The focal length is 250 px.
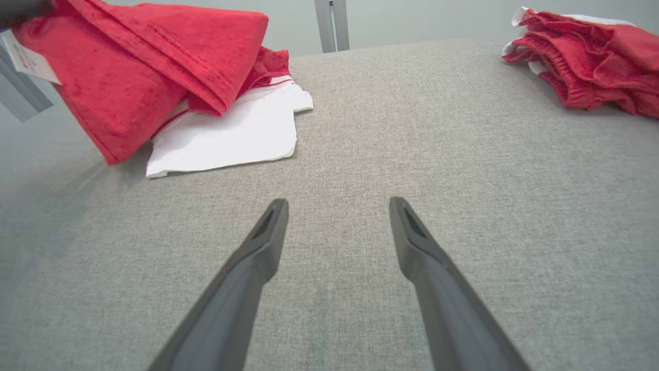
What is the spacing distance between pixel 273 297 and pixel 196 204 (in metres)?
0.099

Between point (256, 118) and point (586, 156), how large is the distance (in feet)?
0.907

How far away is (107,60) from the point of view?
197 mm

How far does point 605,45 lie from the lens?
0.180m

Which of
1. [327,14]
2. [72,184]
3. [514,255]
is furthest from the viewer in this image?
[327,14]

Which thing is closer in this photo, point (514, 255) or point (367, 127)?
point (514, 255)

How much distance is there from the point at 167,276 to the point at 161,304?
1.7cm

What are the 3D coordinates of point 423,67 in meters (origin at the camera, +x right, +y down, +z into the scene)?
(0.113, -0.140, 0.300)

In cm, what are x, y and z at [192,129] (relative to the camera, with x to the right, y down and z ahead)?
(-13.8, -5.6, 25.4)

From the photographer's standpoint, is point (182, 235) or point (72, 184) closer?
point (182, 235)

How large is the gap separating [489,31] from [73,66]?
829 millimetres

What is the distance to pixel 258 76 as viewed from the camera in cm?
28.3

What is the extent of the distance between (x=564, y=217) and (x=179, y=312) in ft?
0.794

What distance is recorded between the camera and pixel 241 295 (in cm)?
6.7

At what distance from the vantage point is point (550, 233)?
146mm

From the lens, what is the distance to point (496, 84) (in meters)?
0.253

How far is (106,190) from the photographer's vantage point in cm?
22.6

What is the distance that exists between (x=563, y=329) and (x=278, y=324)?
145mm

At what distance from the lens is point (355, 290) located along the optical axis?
5.65 inches

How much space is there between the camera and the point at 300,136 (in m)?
0.233

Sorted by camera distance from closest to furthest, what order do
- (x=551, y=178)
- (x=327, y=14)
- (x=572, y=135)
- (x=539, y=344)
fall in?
(x=539, y=344) < (x=551, y=178) < (x=572, y=135) < (x=327, y=14)

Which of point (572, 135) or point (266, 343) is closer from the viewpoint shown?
point (266, 343)

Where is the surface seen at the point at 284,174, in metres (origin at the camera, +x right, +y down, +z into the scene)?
(-0.036, -0.008, 0.203)
